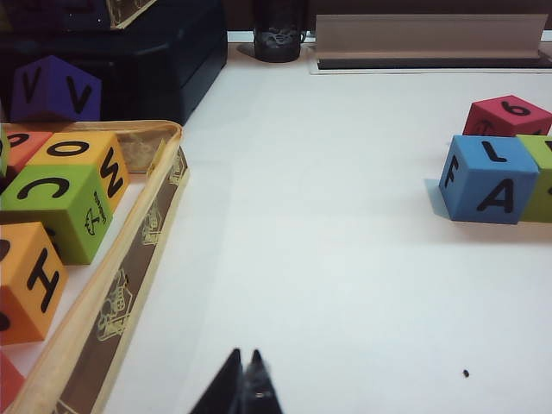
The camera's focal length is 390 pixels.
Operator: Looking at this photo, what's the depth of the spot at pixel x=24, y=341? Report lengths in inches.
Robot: 9.0
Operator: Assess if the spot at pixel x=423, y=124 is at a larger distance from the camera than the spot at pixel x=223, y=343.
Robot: Yes.
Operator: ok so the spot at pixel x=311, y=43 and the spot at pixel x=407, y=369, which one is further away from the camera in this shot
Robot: spot at pixel x=311, y=43
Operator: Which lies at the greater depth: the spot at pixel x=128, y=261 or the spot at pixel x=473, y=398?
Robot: spot at pixel x=128, y=261
